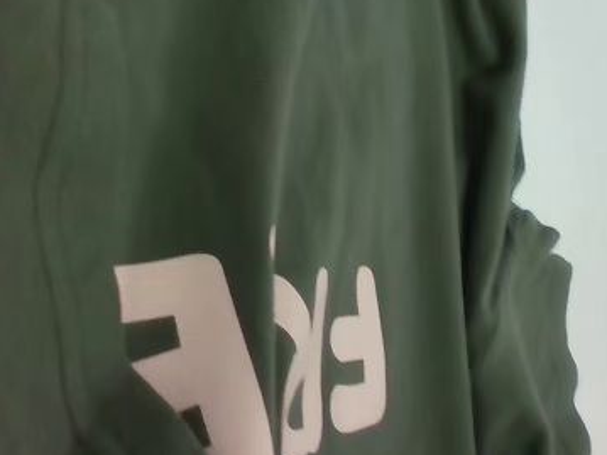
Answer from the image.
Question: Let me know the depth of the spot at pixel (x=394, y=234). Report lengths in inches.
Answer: 12.6 inches.

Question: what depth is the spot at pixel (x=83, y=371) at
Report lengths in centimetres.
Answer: 19.1 centimetres.

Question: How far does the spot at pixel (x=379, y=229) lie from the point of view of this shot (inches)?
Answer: 12.3 inches.

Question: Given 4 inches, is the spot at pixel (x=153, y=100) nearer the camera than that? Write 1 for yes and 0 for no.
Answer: 0

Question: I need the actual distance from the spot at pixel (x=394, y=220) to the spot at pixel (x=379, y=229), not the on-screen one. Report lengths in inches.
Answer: 0.4 inches.

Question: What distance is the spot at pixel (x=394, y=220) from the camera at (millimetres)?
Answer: 321 millimetres.

